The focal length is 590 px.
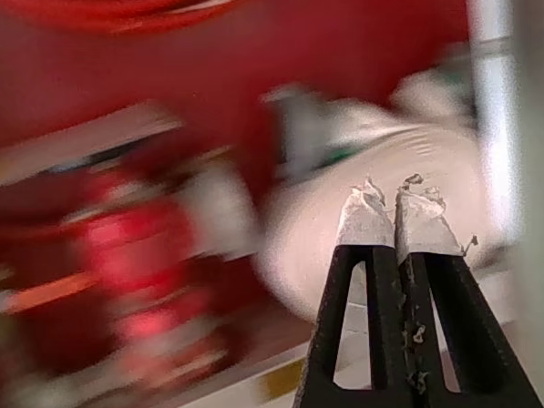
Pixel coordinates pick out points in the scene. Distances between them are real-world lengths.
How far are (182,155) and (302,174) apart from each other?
13.9 cm

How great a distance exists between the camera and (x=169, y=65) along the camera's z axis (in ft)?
2.101

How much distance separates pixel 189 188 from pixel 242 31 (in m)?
0.178

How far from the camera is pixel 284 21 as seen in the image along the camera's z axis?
0.652 m

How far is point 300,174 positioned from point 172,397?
0.264 meters

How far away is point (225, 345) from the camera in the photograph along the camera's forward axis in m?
0.657

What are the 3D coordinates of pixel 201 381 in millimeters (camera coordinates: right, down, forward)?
(-72, 186, 623)

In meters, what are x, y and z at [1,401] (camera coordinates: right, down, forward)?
(-0.264, 0.195, 0.605)

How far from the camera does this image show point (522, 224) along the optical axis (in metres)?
0.621

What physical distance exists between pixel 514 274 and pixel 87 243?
0.455 metres

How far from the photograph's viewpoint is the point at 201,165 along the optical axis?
2.157 ft

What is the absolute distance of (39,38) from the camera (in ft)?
1.962

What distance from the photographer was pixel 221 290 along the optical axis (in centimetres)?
68.3

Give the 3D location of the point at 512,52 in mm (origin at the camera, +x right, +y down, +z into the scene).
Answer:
(231, -146, 548)

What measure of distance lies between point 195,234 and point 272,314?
0.154 meters

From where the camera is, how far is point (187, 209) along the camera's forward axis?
23.68 inches

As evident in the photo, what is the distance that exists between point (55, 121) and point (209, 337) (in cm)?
27.4

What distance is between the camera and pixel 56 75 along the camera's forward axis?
2.012ft
